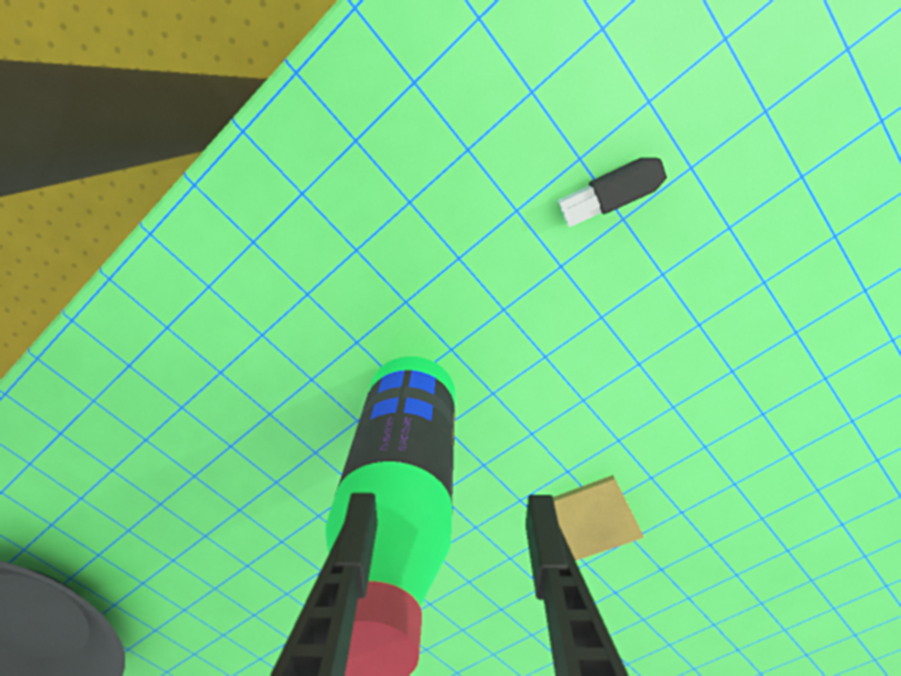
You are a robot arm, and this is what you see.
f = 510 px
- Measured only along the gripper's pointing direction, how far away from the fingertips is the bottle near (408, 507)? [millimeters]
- 23 millimeters along the approach axis.
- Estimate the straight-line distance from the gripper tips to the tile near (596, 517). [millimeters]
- It measures 196 millimeters.
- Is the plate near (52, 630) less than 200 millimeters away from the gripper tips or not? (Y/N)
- N
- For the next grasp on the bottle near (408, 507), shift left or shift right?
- Left for the bottle near (408, 507).
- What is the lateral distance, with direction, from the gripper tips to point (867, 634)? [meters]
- It's 0.287 meters right.
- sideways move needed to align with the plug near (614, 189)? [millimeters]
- I'd say 68 millimeters right.
